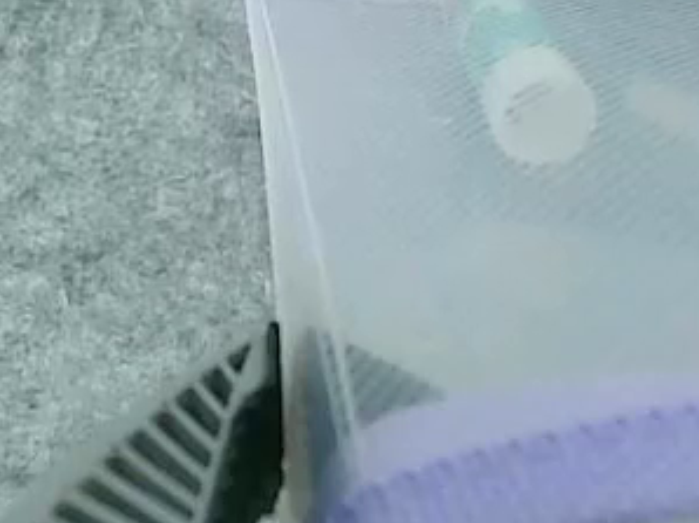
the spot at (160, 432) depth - 0.110 m
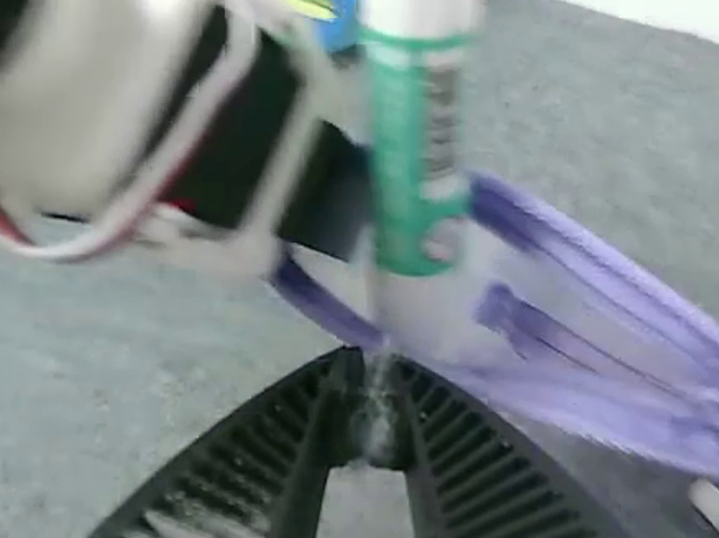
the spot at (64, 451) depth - 0.372 m
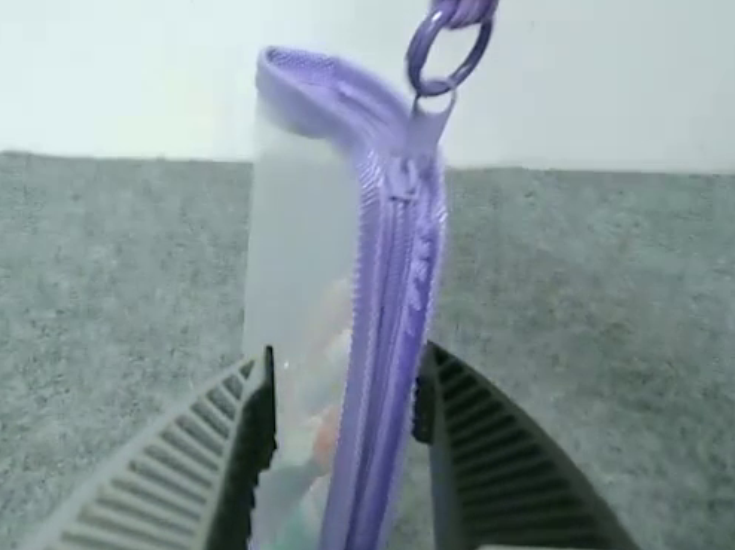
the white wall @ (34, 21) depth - 0.444 m
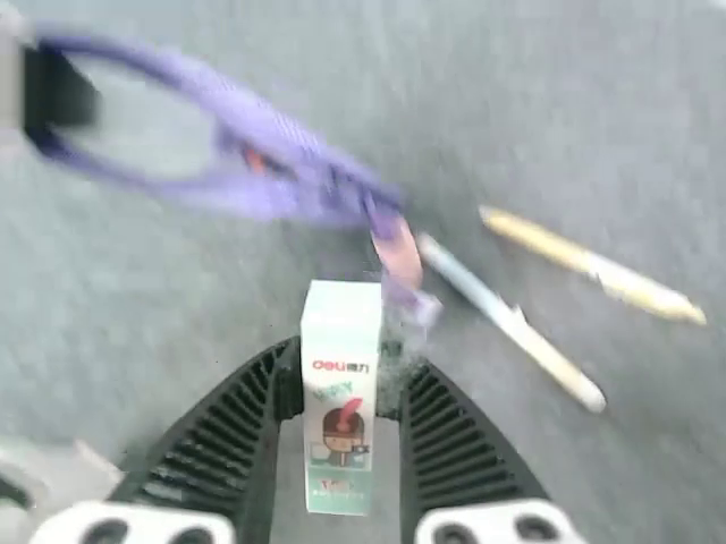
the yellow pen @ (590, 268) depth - 0.322 m
